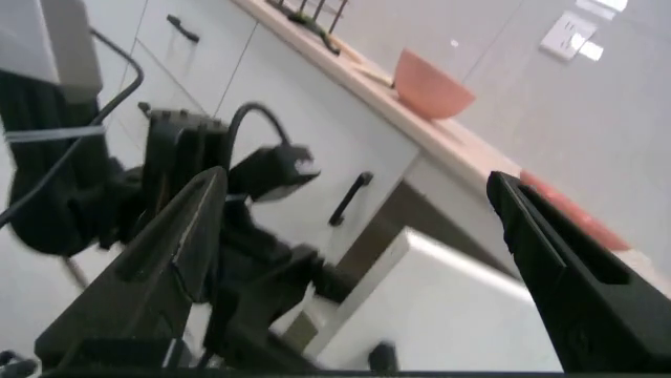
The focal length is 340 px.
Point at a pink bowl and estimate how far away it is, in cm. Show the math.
Position in the image: (432, 93)
Opposite edges: (395, 70), (458, 111)
Size in the image = √((458 − 395)² + (111 − 70)²) = 75 px
True size ≈ 12.2 cm
Depth = focal length × true size / size in the image = 340 × 12.2 / 75 = 55.3 cm
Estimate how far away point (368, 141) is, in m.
0.50
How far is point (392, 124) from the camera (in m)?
0.47
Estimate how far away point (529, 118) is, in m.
0.90
